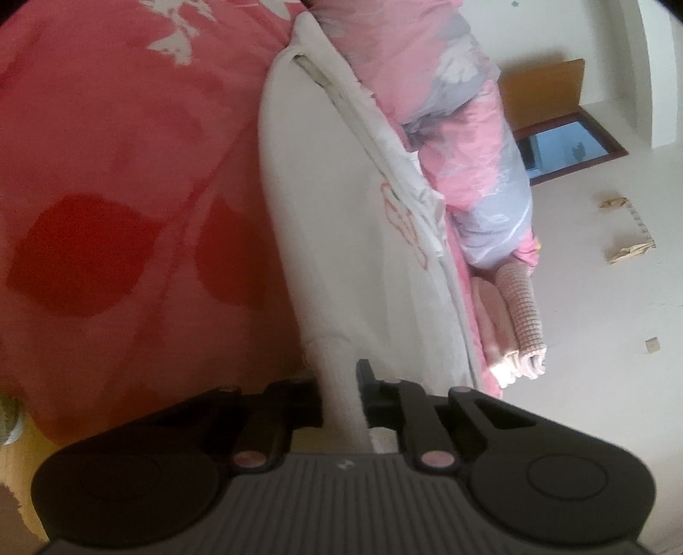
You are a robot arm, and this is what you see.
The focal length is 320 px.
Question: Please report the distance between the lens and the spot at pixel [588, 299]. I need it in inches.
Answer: 56.5 inches

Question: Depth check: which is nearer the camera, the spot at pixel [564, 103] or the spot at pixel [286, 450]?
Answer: the spot at pixel [286, 450]

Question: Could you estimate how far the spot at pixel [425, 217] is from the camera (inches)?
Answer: 20.1 inches

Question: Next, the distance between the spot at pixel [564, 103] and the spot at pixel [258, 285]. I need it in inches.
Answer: 122.2 inches

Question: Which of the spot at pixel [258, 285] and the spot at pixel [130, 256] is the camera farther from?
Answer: the spot at pixel [258, 285]

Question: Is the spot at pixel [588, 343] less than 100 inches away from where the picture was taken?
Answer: yes

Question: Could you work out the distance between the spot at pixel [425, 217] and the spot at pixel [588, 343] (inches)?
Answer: 60.8 inches

